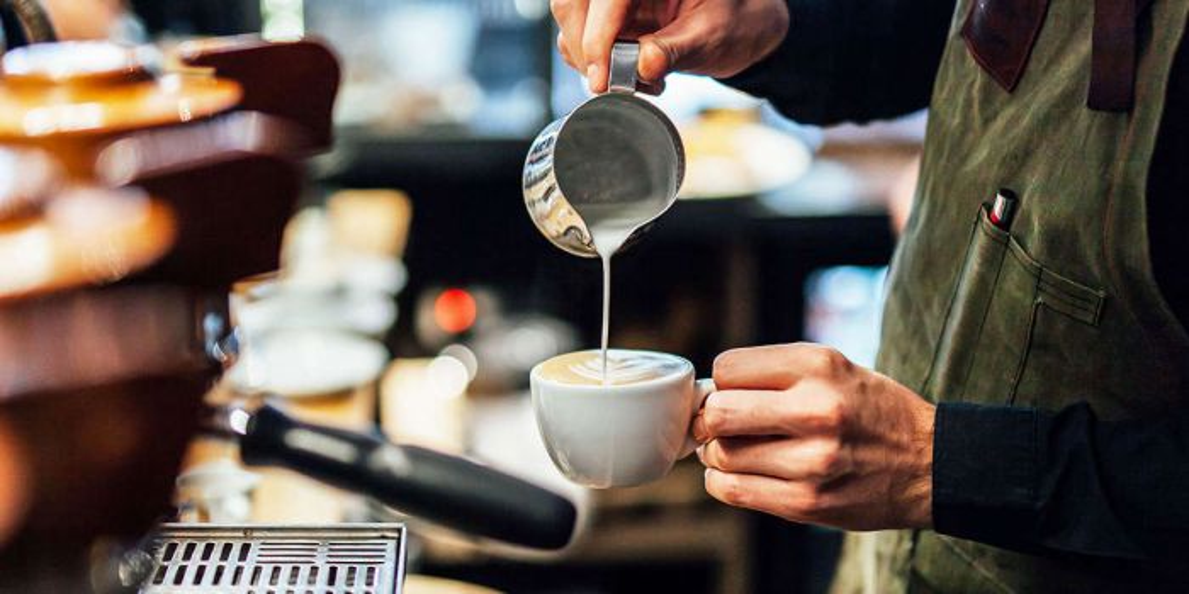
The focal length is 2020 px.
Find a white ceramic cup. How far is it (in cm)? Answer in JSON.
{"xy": [619, 425], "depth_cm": 98.8}
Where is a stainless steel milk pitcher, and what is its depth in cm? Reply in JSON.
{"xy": [603, 163], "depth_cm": 105.9}
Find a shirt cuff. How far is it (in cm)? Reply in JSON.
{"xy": [984, 472], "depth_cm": 100.7}
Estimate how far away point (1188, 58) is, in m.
0.996
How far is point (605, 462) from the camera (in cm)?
100.3
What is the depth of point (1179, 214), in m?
1.002
